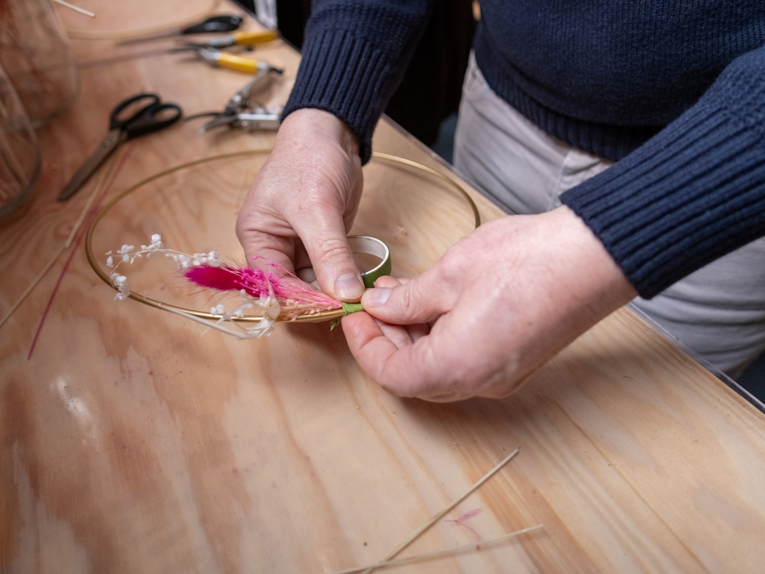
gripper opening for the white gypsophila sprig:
50 millimeters
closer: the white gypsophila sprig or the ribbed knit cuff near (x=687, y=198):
the ribbed knit cuff
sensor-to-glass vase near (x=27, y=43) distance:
677 millimeters
